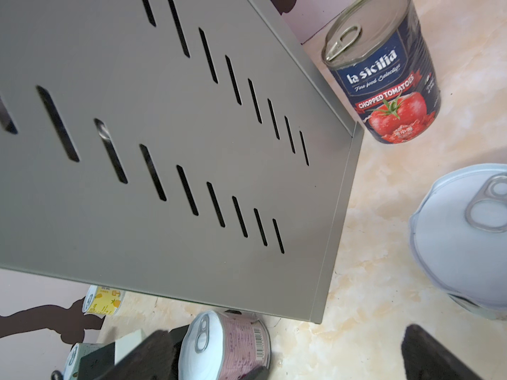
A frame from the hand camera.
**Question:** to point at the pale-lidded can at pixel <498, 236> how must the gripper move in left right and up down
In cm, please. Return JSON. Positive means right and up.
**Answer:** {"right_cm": 11.1, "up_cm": 1.8}

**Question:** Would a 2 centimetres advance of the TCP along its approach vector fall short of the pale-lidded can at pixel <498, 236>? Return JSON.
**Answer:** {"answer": true}

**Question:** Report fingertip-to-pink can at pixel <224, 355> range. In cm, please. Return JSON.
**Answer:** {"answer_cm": 15.8}

